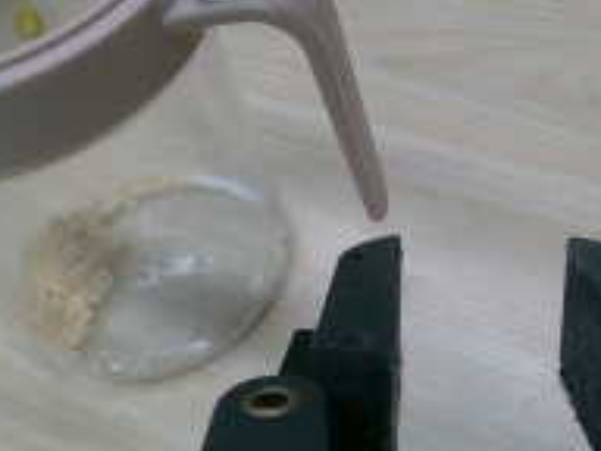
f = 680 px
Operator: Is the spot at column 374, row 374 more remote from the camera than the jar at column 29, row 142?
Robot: No.
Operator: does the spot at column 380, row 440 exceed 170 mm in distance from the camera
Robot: No.
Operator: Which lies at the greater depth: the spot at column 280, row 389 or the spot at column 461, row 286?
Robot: spot at column 461, row 286
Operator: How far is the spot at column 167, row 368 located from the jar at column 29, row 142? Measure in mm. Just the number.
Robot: 76
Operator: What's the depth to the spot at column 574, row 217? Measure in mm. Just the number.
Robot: 189
